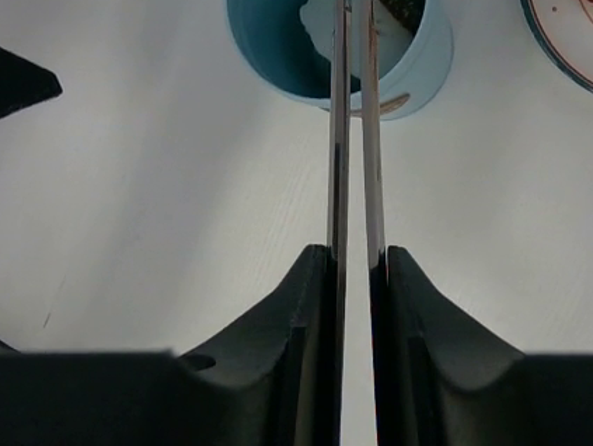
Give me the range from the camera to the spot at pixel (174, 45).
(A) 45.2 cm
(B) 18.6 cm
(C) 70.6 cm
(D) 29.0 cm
(A)
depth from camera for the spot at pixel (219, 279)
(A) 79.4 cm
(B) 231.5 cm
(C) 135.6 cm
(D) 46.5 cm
(D)
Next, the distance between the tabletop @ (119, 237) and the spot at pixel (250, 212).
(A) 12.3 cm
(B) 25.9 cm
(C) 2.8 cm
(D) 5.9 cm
(A)
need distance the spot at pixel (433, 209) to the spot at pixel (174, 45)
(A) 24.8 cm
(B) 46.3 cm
(A)
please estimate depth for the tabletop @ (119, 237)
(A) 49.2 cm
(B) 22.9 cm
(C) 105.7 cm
(A)
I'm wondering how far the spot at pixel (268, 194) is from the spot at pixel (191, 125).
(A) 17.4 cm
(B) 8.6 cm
(B)
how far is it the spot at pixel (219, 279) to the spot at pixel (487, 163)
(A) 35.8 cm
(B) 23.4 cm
(B)
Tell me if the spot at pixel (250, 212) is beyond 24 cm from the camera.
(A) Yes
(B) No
(A)
